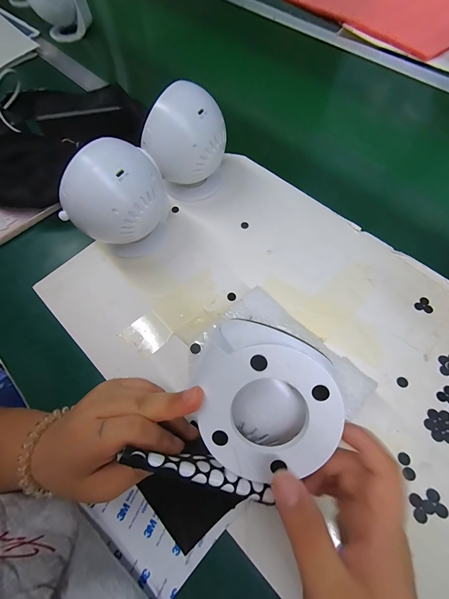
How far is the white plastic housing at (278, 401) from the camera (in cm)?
18.4
